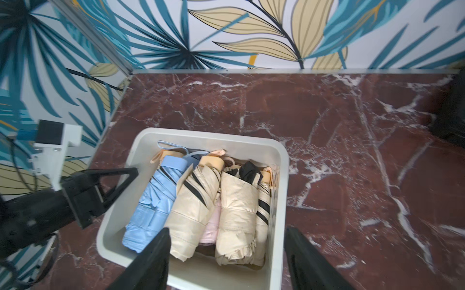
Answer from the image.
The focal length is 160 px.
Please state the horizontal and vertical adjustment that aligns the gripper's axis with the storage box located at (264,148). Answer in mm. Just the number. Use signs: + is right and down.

[60, 47]

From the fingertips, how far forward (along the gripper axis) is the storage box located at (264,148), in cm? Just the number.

18.9

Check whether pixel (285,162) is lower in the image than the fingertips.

no

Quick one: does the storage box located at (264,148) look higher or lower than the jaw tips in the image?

higher

